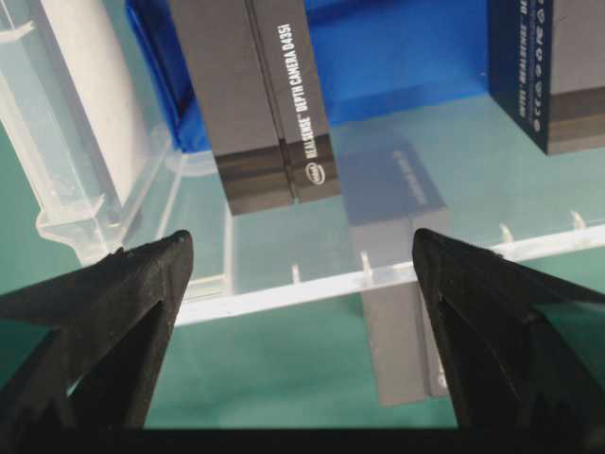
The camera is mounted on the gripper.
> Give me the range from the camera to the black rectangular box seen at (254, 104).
26.3 cm
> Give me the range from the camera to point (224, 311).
25.6 cm
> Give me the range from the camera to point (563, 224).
25.1 cm
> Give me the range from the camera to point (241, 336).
47.3 cm
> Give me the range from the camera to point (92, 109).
24.6 cm
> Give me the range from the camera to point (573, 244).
24.6 cm
